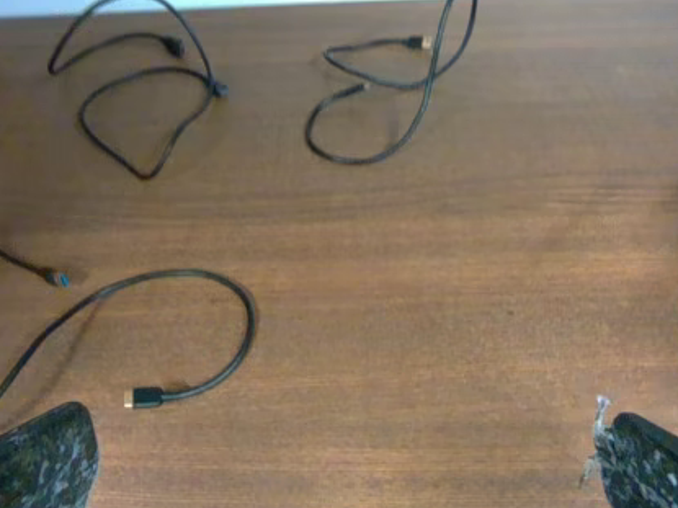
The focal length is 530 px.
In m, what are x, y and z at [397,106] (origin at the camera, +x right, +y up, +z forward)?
(0.070, 0.174, 0.625)

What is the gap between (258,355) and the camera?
443 millimetres

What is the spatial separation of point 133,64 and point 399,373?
547 millimetres

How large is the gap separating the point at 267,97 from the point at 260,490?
0.450 m

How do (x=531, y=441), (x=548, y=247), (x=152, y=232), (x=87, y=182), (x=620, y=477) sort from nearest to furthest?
(x=620, y=477)
(x=531, y=441)
(x=548, y=247)
(x=152, y=232)
(x=87, y=182)

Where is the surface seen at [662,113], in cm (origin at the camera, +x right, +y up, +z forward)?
(37.5, 16.3, 59.4)

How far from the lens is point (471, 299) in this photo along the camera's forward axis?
463 mm

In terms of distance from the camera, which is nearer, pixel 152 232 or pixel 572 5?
pixel 152 232

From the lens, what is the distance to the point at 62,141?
0.618 m

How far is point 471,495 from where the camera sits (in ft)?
1.211

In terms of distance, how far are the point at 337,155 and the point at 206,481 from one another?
34.6cm

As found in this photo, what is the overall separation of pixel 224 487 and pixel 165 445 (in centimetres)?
5.7

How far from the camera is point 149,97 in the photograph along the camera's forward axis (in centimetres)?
66.0

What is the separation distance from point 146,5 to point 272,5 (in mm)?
185

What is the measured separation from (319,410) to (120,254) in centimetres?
25.0

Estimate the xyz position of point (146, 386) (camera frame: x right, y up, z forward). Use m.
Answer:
(-0.154, -0.106, 0.432)

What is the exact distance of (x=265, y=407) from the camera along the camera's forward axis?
41.6 centimetres

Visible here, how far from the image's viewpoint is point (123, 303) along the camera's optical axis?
1.576ft

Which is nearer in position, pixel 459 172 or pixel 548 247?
pixel 548 247

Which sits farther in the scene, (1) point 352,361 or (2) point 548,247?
(2) point 548,247

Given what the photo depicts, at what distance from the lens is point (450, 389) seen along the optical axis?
0.415 m

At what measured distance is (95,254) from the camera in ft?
1.691

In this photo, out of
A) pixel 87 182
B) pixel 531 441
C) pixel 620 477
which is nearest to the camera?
pixel 620 477
